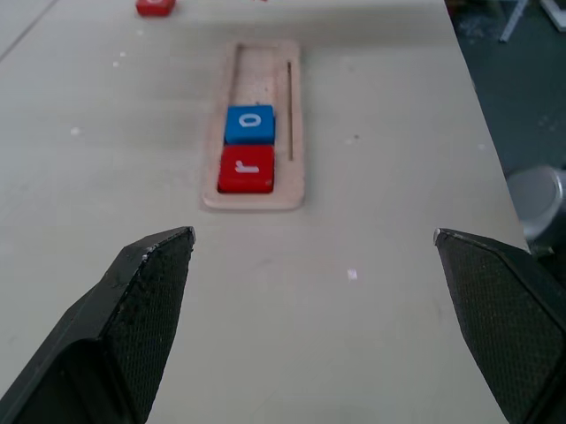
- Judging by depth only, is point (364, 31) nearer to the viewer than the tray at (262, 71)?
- No
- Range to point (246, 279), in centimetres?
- 17.0 centimetres
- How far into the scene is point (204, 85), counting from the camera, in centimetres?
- 25.4 centimetres
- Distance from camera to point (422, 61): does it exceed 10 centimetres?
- Yes
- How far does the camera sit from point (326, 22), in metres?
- 0.307 metres
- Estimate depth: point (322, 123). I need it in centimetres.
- 23.4 centimetres
